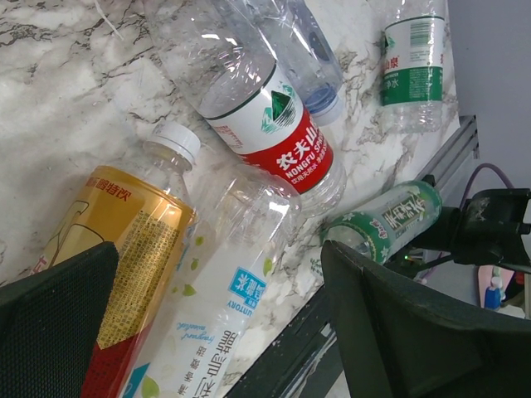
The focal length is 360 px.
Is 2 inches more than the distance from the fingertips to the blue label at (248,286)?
No.
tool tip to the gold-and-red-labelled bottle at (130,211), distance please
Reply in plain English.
The gold-and-red-labelled bottle at (130,211) lies roughly 5.4 centimeters from the fingertips.
